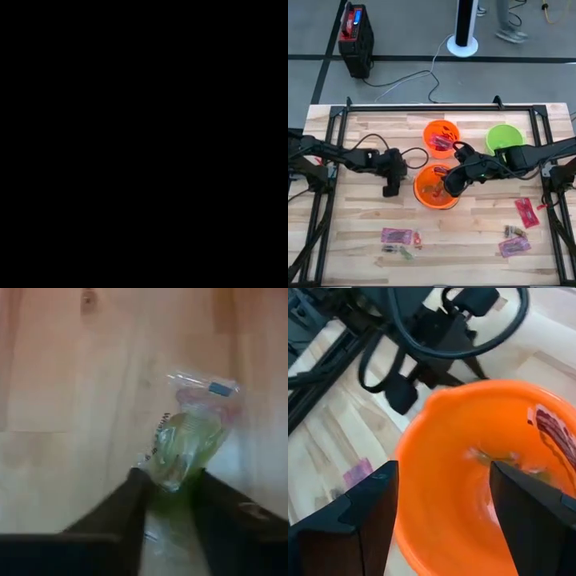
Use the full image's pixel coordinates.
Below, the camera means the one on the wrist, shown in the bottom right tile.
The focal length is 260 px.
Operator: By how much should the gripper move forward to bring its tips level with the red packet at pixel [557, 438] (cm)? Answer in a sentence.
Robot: Only counting the approach direction, the red packet at pixel [557, 438] is forward of the fingertip plane by 9.8 cm.
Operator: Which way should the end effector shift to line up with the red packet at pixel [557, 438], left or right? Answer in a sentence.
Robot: The red packet at pixel [557, 438] is positioned to the gripper's right.
